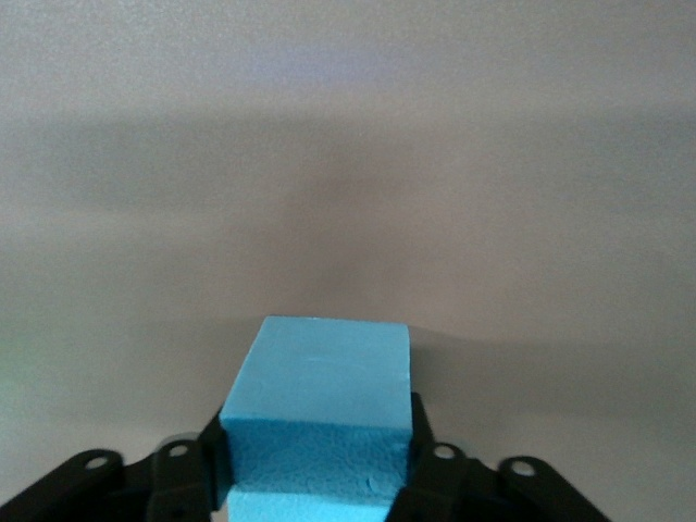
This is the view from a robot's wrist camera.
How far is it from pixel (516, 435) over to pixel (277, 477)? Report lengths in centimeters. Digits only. 11.4
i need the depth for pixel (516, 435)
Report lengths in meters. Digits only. 0.188
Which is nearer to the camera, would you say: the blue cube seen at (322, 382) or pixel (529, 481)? pixel (529, 481)
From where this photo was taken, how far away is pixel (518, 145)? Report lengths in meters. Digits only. 0.133
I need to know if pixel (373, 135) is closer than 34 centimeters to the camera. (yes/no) Yes
